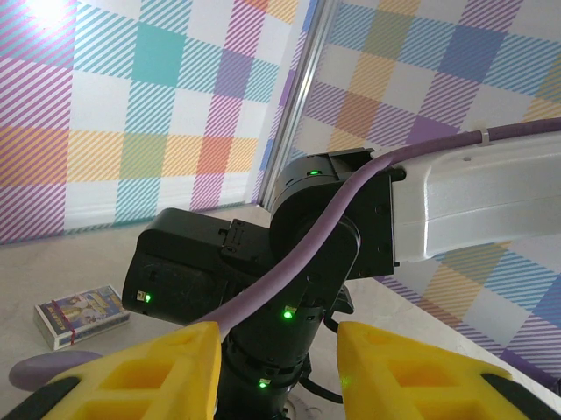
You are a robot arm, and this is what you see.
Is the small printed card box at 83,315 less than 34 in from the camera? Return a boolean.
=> true
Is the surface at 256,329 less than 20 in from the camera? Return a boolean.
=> true
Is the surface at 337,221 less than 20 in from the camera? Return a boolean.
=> true
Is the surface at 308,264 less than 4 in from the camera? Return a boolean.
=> false
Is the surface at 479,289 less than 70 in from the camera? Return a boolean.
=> true
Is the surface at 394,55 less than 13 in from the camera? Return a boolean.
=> false
